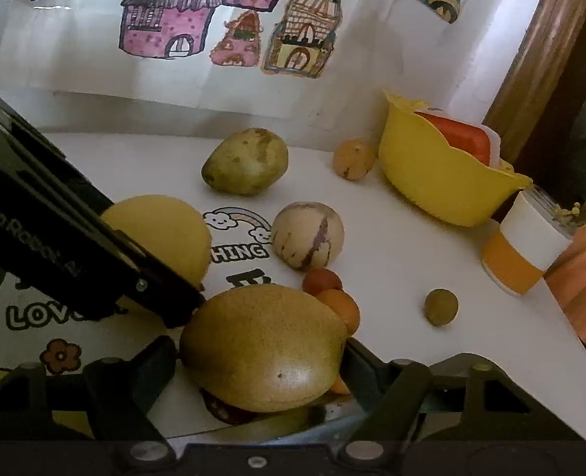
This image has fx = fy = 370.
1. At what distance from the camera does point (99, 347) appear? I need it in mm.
145
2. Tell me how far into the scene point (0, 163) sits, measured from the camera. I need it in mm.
63
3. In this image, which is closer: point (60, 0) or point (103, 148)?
point (60, 0)
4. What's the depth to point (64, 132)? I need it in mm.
269
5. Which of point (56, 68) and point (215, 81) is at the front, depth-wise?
point (56, 68)
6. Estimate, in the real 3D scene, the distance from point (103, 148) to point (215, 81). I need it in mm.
117
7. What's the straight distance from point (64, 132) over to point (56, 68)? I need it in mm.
63
